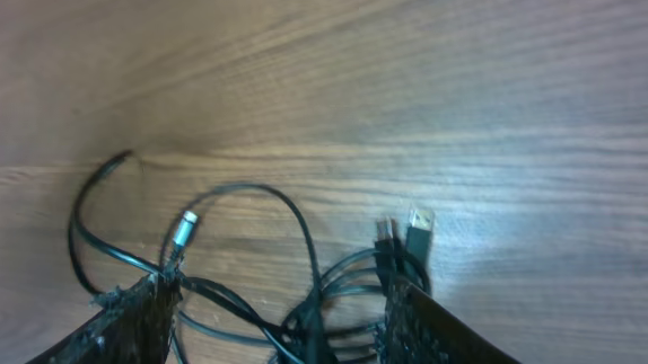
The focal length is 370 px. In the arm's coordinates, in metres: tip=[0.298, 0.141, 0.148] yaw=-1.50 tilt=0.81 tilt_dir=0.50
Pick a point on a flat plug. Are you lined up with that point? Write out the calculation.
Flat plug: pixel (421, 229)
Where the gripper would land, going straight down: (382, 280)
Error right in the image ≈ 0.025 m
Error up in the image ≈ 0.031 m
Image right, in the arm's axes = (cos(yaw), sin(yaw)) = (cos(-1.50), sin(-1.50)) = (0.071, -0.997)
Image up, in the arm's axes = (-sin(yaw), cos(yaw)) = (0.997, 0.071)
Move = error right × image right + error up × image up = 0.025 × (0.071, -0.997) + 0.031 × (0.997, 0.071) = (0.033, -0.023) m
New position = tip + move = (0.298, 0.141) + (0.033, -0.023) = (0.331, 0.118) m
Length of the move = √(0.033² + (-0.023)²) = 0.040 m
Lined up (within 0.02 m)? 0.040 ≥ 0.02, so no
